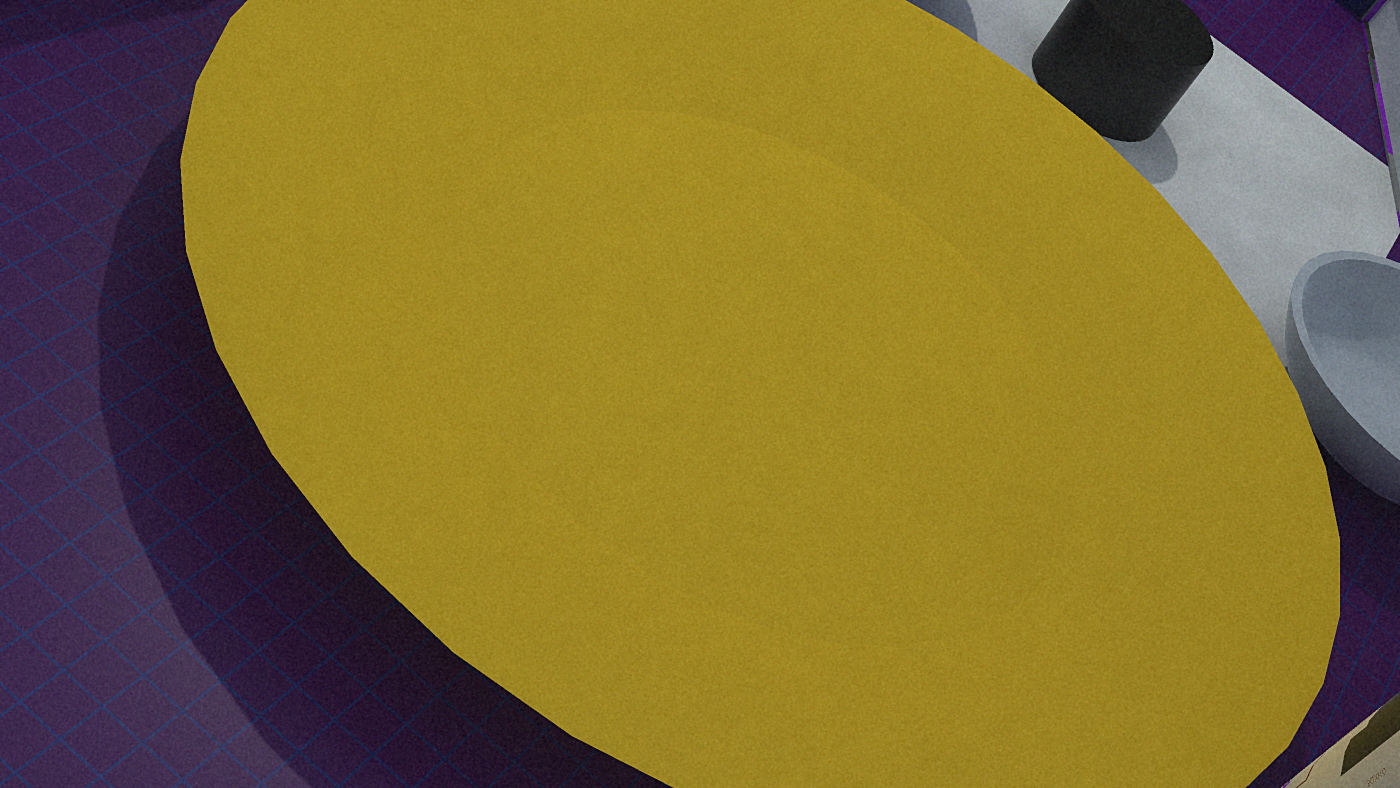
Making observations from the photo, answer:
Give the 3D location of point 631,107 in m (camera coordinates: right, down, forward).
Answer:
(-0.016, -0.067, 0.429)

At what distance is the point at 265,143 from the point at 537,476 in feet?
0.271

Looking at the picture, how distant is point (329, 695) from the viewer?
0.299 meters

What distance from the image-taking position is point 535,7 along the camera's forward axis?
1.391 ft

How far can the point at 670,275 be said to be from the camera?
39.5 cm

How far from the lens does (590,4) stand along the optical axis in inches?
17.07

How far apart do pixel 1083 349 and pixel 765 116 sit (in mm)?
95

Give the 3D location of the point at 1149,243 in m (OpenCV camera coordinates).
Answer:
(0.111, -0.037, 0.454)

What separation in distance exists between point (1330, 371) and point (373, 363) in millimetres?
266

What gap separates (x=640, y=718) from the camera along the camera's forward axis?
0.296 metres

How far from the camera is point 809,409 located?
0.385 metres

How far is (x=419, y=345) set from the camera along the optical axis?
348mm

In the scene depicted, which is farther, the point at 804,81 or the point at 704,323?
the point at 804,81

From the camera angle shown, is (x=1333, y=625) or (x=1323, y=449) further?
(x=1323, y=449)

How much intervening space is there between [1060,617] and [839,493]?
0.168 ft

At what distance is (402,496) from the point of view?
310mm

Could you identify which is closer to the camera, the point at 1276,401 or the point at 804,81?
the point at 1276,401
